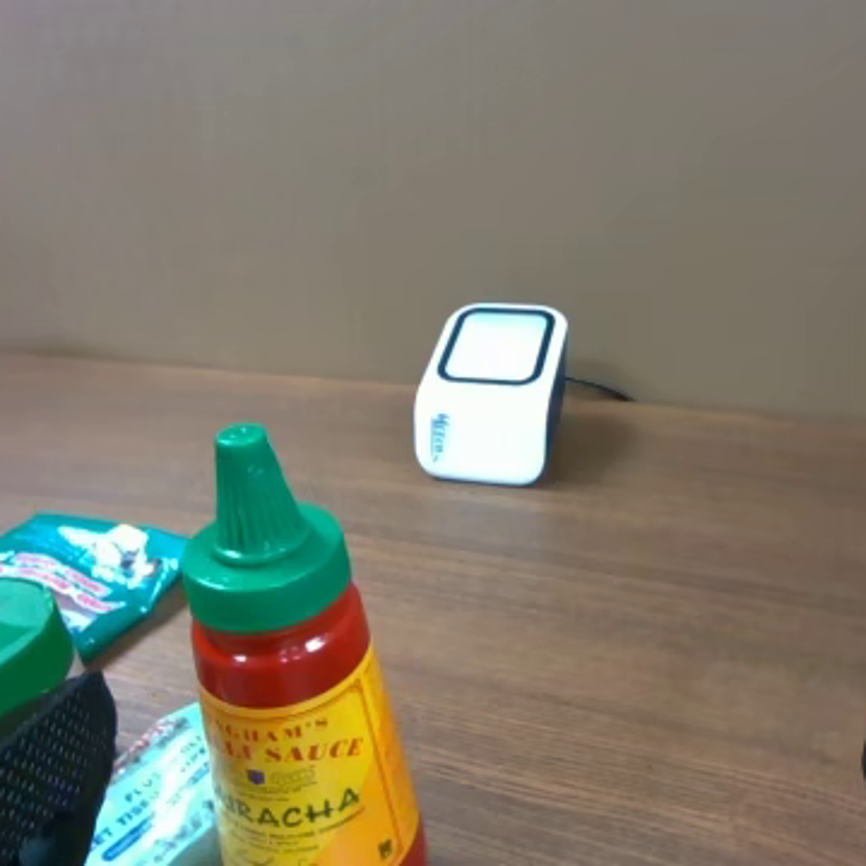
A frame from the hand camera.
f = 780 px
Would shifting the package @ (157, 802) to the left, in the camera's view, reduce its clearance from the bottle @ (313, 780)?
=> no
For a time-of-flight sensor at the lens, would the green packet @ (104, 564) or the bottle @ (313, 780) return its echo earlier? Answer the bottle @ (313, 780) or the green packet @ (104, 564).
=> the bottle
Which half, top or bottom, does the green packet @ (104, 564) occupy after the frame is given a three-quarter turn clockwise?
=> bottom
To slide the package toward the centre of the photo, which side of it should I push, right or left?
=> left
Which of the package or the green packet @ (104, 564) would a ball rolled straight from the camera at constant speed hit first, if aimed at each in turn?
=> the package
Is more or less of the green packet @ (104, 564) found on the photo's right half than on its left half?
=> less
